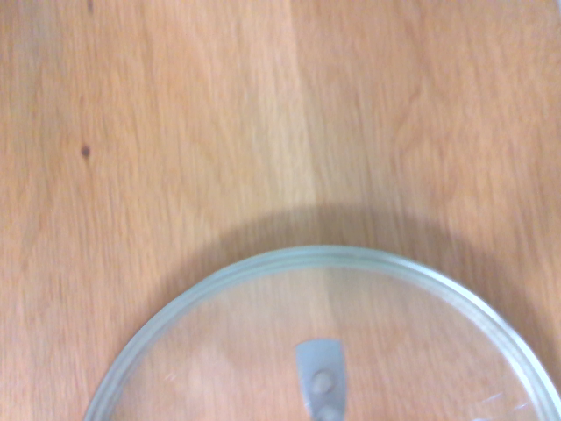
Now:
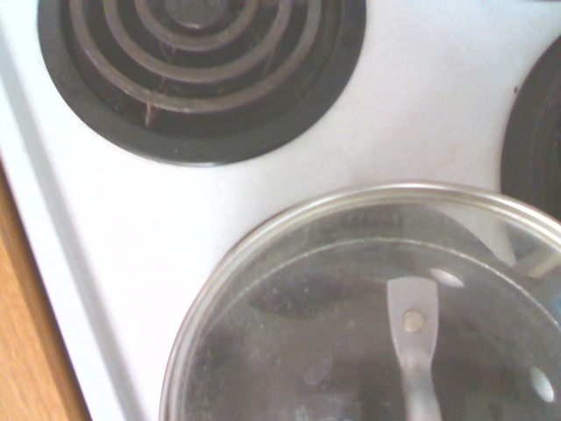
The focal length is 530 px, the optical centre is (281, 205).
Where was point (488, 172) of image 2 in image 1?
out of view
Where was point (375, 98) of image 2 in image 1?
out of view
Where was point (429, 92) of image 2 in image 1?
out of view
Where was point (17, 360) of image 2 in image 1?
out of view
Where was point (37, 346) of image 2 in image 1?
out of view
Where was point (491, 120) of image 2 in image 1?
out of view
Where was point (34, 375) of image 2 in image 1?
out of view
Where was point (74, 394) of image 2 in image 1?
out of view
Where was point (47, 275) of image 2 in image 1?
out of view
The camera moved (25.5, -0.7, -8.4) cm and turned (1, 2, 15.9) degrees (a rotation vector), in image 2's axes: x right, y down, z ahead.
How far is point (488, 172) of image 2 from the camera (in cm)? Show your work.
Same point in image 1: out of view, so can't triangulate
Estimated depth ≈ 29.6 cm
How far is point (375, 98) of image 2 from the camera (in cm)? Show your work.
Same point in image 1: out of view, so can't triangulate
Estimated depth ≈ 30.0 cm
